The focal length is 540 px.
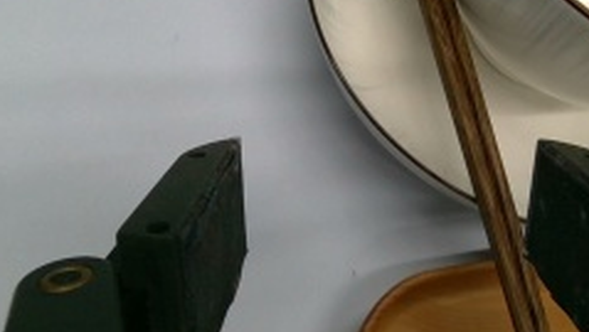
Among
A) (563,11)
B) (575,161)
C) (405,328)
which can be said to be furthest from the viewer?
(405,328)

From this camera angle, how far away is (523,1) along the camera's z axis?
0.151m

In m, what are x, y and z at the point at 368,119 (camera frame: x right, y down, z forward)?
(0.023, -0.014, 0.163)

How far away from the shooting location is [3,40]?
0.183 m

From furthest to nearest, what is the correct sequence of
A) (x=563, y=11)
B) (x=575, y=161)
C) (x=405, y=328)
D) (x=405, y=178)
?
(x=405, y=178)
(x=405, y=328)
(x=563, y=11)
(x=575, y=161)

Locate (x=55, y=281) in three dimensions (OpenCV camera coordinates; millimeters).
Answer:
(-31, 15, 74)

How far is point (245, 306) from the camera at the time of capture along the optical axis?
0.541 feet

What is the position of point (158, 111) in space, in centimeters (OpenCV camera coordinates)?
(-4.4, -1.8, 18.4)

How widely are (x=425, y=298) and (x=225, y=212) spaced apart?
102 millimetres

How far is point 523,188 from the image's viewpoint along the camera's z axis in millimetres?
189

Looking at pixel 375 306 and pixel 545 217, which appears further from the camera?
pixel 375 306

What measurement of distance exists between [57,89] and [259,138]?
6.6cm

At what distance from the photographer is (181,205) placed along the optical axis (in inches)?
3.21

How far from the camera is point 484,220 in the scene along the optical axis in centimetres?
15.1

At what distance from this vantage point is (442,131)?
193 mm

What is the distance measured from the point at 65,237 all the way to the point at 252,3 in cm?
10.7

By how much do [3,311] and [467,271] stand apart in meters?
0.135

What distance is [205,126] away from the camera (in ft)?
0.608

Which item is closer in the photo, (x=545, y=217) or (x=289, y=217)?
(x=545, y=217)

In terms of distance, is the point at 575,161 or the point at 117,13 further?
the point at 117,13

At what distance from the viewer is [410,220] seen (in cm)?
18.6

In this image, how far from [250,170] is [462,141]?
0.230ft

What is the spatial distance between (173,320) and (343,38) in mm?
142
